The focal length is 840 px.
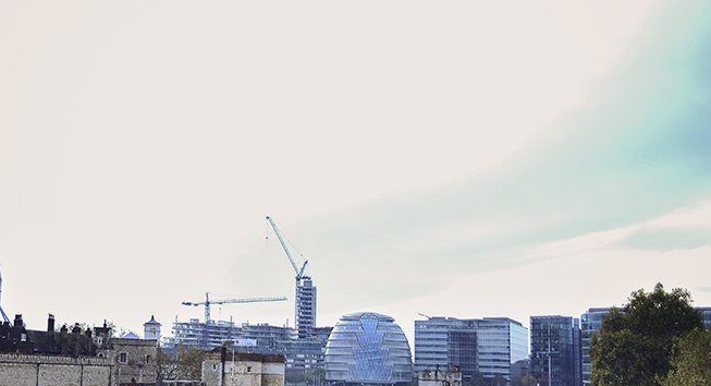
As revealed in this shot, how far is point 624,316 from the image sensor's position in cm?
7064

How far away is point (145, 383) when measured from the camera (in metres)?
75.3

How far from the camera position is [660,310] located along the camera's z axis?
225ft

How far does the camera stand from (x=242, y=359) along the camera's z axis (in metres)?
67.5

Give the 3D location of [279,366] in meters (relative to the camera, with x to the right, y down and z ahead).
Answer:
(-6.77, 15.38, 73.65)

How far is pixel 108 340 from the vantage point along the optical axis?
74901mm

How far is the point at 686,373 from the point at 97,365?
4514 centimetres

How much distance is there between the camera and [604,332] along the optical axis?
226 feet

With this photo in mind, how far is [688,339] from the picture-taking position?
5584cm

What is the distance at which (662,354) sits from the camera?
219ft

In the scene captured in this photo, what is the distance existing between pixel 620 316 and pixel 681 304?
4.74 metres

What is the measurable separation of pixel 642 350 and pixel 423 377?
18.8 m

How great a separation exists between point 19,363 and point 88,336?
16.1 meters

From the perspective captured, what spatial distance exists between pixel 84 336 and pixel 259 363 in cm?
1644

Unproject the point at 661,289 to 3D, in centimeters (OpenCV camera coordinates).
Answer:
(2468, 782, 6940)

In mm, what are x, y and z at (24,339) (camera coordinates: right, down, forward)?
(-26723, 11826, 65882)

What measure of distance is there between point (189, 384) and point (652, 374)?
36.1 meters

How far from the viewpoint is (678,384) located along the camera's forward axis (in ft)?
164
